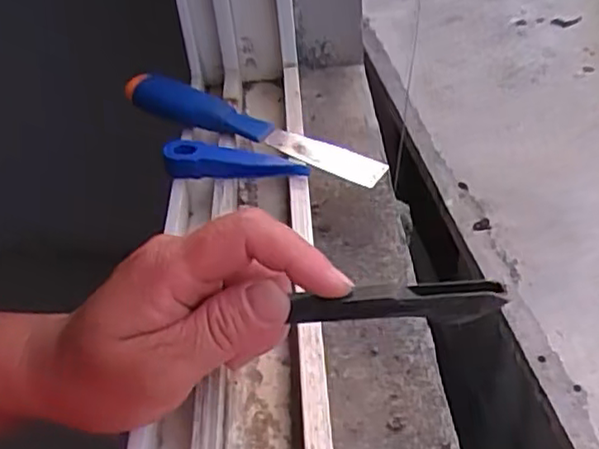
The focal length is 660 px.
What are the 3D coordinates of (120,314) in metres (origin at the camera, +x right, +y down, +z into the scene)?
(-0.062, 0.031, 0.228)

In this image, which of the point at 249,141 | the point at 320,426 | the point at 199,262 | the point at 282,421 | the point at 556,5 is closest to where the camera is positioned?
the point at 199,262

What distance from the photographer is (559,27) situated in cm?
259.4

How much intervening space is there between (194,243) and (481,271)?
256.5 cm

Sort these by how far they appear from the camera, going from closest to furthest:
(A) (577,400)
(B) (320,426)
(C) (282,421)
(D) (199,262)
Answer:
(D) (199,262)
(B) (320,426)
(C) (282,421)
(A) (577,400)

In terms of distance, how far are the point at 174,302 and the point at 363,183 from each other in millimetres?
172

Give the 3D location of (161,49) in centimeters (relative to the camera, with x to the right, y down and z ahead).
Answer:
(-11.1, -14.1, 52.7)

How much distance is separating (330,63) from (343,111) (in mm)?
63

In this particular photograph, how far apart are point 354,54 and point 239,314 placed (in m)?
0.320

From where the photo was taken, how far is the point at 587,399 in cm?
224.2

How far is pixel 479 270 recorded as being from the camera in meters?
2.713

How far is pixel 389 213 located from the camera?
395mm

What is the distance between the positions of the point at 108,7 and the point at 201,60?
0.359 feet

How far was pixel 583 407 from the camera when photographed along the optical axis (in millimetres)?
2240

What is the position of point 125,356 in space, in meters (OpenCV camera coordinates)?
(-0.060, 0.046, 0.227)

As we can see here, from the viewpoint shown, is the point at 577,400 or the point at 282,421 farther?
the point at 577,400

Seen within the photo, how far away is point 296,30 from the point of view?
1.721 ft

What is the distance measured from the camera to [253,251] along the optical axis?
0.758 ft

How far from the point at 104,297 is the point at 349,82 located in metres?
0.337

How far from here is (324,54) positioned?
0.515 m

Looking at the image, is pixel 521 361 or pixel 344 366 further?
pixel 521 361

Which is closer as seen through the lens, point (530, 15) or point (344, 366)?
point (344, 366)

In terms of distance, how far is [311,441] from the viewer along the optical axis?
0.830 ft
